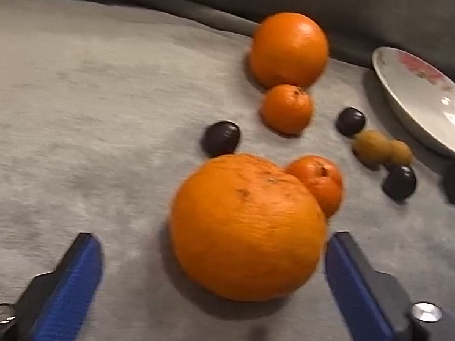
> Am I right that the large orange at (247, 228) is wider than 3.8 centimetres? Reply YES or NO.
YES
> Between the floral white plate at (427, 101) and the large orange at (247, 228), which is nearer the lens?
The large orange
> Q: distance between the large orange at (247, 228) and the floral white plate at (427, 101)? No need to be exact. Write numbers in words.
Thirty-five centimetres
